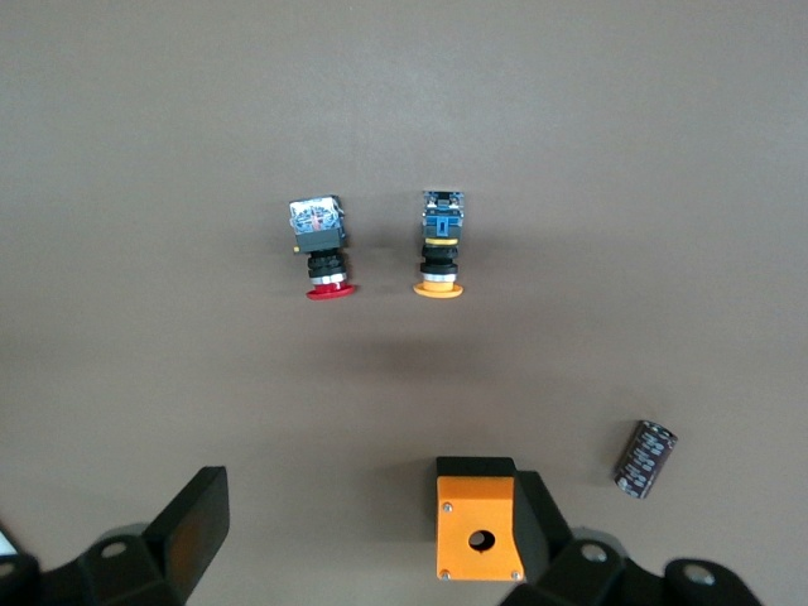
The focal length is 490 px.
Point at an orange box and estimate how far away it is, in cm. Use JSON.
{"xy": [477, 534], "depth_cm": 40.2}
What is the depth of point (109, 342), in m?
0.423
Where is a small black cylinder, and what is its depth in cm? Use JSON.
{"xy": [645, 460], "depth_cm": 41.8}
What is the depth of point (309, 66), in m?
0.363
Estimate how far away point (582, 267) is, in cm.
39.9
